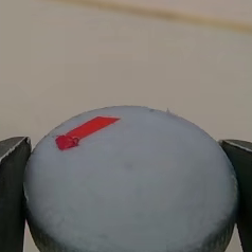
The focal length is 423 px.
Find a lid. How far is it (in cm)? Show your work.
Position in the image: (129, 195)
Opposite edges: (26, 199), (237, 199)
Apparent size = 237 - 26 = 211 px
Physical size ~ 4.3 cm
Depth = focal length * physical size / apparent size = 423 * 4.3 / 211 = 8.6 cm
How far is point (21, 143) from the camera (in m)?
0.095
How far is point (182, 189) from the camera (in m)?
0.084
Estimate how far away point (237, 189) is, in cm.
9.0
